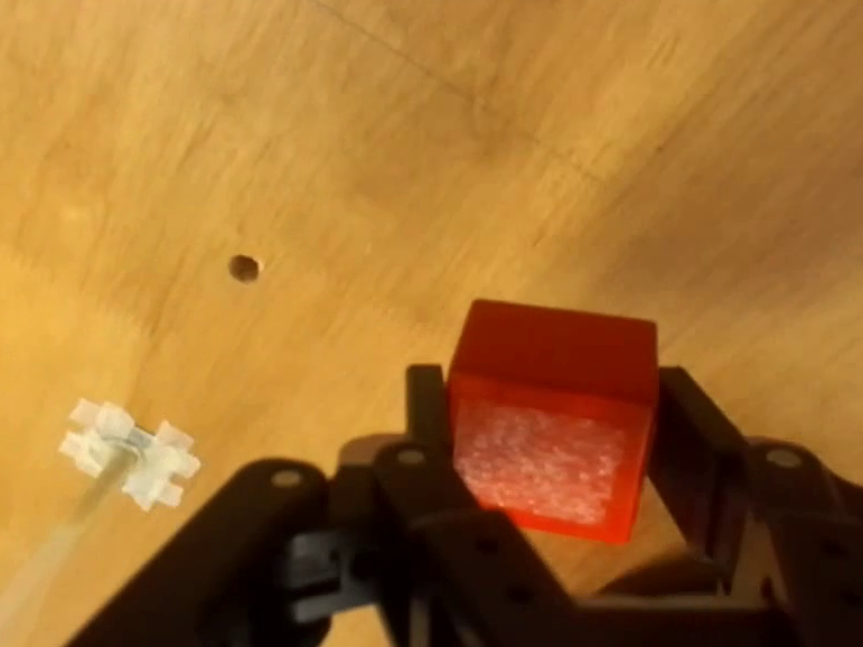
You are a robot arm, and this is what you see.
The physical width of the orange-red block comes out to 4 cm.
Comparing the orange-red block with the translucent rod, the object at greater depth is the translucent rod.
